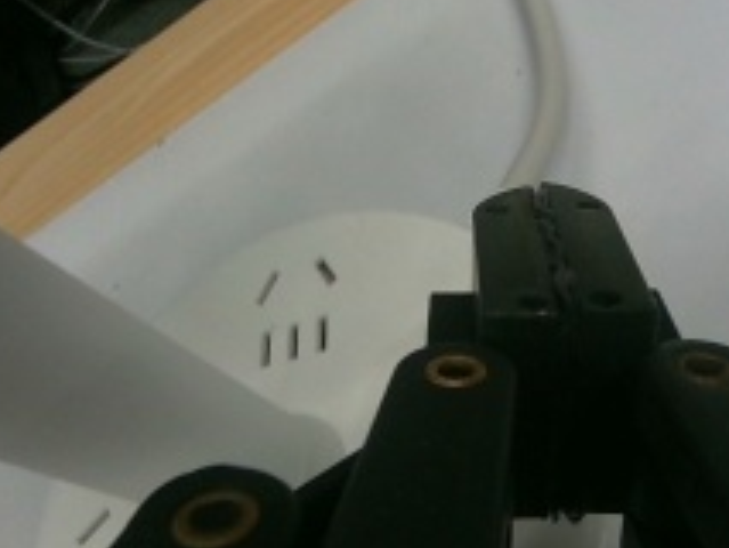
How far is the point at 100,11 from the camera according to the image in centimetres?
174.2

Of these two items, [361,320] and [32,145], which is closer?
[361,320]

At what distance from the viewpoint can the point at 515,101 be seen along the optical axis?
7.71 inches

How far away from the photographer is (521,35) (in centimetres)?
20.5

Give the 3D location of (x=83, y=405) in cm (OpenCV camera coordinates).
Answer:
(-3.2, 1.5, 9.3)

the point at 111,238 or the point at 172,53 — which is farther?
the point at 172,53

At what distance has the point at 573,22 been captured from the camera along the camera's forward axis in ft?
0.658

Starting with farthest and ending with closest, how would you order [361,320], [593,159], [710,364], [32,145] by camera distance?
[32,145]
[593,159]
[361,320]
[710,364]

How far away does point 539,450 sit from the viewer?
0.074m

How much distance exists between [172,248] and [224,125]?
0.151 feet

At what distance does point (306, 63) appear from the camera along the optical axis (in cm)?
24.6

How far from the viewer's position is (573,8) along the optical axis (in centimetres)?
20.3

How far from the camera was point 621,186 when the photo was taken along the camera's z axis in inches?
6.63

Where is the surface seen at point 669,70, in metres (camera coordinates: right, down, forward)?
(0.077, -0.052, 0.178)

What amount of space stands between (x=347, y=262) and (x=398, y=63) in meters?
0.094

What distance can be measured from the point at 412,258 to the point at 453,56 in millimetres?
92

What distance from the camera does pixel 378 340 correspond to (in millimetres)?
143

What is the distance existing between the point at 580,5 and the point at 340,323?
0.122 meters

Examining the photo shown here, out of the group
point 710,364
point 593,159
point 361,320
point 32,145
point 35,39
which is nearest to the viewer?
point 710,364

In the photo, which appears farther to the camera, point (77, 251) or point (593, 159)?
point (77, 251)

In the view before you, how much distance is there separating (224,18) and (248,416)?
0.807ft

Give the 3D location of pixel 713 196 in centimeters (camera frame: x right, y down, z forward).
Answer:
(7.8, -1.7, 15.6)
